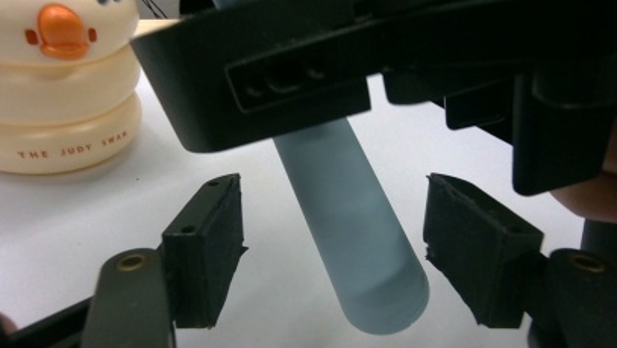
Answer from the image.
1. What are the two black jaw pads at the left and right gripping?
Nothing, they are apart
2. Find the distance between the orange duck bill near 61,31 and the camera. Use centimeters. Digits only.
13.8
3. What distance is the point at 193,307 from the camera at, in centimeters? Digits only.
9.1
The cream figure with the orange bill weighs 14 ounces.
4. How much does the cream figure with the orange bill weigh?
The cream figure weighs 14 ounces.
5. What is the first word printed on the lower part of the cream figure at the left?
THE
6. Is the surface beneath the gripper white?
Yes, it is white
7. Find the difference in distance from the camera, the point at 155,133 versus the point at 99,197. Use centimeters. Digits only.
5.5
